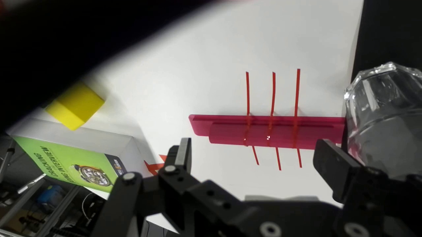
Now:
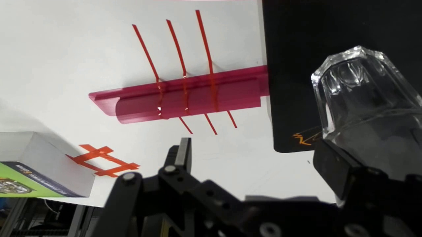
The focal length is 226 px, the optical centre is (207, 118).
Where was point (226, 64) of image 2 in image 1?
[309, 111]
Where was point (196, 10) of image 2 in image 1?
[298, 69]
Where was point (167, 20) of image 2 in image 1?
[273, 72]
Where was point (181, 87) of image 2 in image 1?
[266, 122]
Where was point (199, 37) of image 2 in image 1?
[293, 87]
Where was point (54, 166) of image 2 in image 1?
[135, 168]
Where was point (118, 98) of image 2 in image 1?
[211, 122]
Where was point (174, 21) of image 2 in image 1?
[278, 74]
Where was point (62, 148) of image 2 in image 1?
[144, 154]
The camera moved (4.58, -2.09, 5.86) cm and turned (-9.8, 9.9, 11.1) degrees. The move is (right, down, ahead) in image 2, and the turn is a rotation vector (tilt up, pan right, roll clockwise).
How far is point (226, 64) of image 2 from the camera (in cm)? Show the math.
In image 1: (309, 111)
Lens distortion: small
Corrected for the turn = (309, 111) rotated by (9.8, -9.9, -11.1) degrees = (260, 58)
Disparity in x = 260 - 226 = 34 px
Pixels from centre = 260 - 207 = 53 px
Depth = (focal length × move right - pixels from centre × move ahead) / disparity = (226 × 4.58 - 53 × 5.86) / 34 = (1035.08 - 310.58) / 34 = 724.5 / 34 = 21.3 cm
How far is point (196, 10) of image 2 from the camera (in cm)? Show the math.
In image 1: (298, 69)
Lens distortion: small
Corrected for the turn = (298, 69) rotated by (9.8, -9.9, -11.1) degrees = (244, 17)
Disparity in x = 244 - 196 = 48 px
Pixels from centre = 244 - 207 = 37 px
Depth = (focal length × move right - pixels from centre × move ahead) / disparity = (226 × 4.58 - 37 × 5.86) / 48 = (1035.08 - 216.82) / 48 = 818.26 / 48 = 17.0 cm
